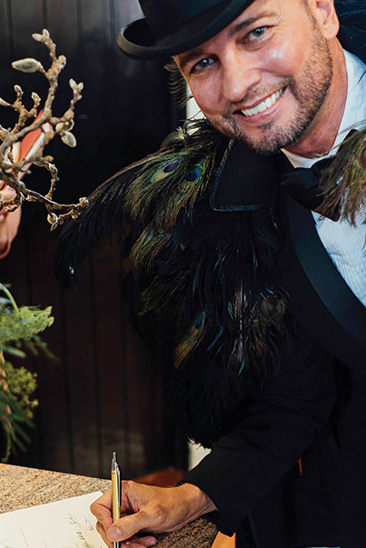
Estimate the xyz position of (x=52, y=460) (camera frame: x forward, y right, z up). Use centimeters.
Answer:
(253, -45, -64)

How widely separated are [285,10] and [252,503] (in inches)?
30.2

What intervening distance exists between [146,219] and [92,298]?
3.94 ft

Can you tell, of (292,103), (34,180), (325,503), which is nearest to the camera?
(292,103)

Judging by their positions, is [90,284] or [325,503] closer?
[325,503]

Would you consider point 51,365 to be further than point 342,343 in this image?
Yes

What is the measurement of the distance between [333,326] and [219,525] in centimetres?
39

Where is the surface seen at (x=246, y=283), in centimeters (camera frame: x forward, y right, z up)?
(128, 11, -2)

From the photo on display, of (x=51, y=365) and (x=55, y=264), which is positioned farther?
(x=51, y=365)

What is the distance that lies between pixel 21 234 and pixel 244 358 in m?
1.20

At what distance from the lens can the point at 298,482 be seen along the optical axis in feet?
4.77

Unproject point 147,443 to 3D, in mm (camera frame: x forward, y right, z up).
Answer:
(2678, -129, -620)

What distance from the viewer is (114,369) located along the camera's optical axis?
2593 millimetres

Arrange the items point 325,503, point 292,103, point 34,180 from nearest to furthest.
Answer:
1. point 292,103
2. point 325,503
3. point 34,180

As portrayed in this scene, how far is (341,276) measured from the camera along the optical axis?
1.25m

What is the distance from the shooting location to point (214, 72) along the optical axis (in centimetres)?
123

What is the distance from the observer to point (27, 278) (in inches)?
93.1

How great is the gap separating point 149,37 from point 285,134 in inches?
13.1

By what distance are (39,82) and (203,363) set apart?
131 centimetres

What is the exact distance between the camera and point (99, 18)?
237 cm

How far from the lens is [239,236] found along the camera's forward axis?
128 centimetres

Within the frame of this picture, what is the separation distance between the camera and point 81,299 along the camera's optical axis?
8.14ft

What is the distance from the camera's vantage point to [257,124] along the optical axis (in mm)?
1226
